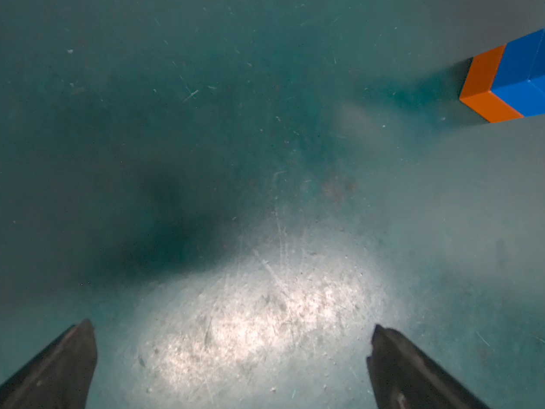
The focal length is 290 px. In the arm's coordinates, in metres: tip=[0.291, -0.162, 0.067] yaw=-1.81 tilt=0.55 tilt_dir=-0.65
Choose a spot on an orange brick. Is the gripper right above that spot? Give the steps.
Orange brick: at (478, 97)
Spot straight below the gripper: (209, 290)
Error right in the image ≈ 0.164 m
Error up in the image ≈ 0.101 m
Image right, in the arm's axes = (cos(yaw), sin(yaw)) = (cos(-1.81), sin(-1.81)) = (-0.237, -0.972)
Image up, in the arm's axes = (-sin(yaw), cos(yaw)) = (0.972, -0.237)
Move = error right × image right + error up × image up = 0.164 × (-0.237, -0.972) + 0.101 × (0.972, -0.237) = (0.059, -0.183) m
Goal = tip + move = (0.291, -0.162) + (0.059, -0.183) = (0.350, -0.345) m
Length of the move = √(0.059² + (-0.183)²) = 0.192 m
Lined up (within 0.02 m)? 0.192 ≥ 0.02, so no
